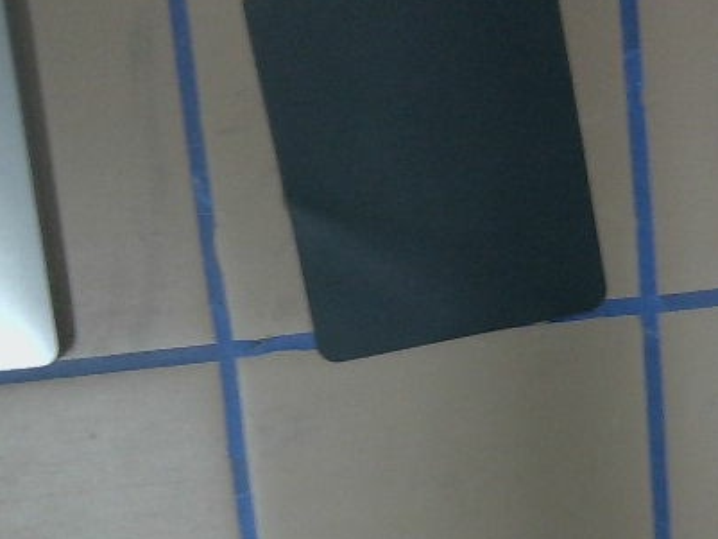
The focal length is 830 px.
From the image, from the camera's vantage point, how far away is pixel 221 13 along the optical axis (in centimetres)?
45.9

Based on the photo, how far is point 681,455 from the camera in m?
0.458

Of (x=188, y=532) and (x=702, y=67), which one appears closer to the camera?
(x=702, y=67)

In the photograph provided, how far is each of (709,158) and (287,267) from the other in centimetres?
23.9

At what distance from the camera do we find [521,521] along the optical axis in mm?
469

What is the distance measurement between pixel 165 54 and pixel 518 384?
10.35 inches

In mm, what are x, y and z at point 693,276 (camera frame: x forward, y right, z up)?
(449, 186, -4)

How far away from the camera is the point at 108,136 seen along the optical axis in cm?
47.0

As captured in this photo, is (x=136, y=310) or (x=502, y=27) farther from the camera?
(x=136, y=310)

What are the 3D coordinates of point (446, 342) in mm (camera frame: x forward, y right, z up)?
(463, 49, -41)

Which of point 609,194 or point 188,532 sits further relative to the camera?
point 188,532

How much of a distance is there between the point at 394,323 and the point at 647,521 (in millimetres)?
187

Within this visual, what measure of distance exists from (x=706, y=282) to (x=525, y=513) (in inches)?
6.56

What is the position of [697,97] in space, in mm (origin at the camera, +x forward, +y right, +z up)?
(441, 182, 93)

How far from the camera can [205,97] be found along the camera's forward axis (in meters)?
0.463

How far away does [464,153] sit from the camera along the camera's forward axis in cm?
45.1

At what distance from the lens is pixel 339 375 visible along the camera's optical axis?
470 mm

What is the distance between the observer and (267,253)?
1.533ft

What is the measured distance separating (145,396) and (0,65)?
0.193m

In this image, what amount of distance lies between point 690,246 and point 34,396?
0.378 metres

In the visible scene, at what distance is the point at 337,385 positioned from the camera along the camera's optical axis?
47.1cm
